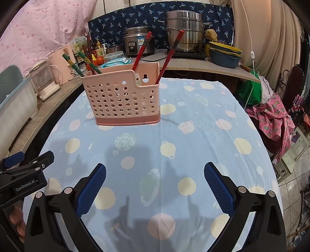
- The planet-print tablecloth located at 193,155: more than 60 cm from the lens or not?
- No.
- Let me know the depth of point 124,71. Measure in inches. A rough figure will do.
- Around 9 in.
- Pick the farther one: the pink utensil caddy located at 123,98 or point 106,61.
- Point 106,61.
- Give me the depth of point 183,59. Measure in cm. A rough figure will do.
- Around 72 cm.
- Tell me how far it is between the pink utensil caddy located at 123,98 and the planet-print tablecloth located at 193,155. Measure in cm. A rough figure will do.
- Around 20 cm.
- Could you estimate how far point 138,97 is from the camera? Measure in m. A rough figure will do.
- Around 0.27 m.
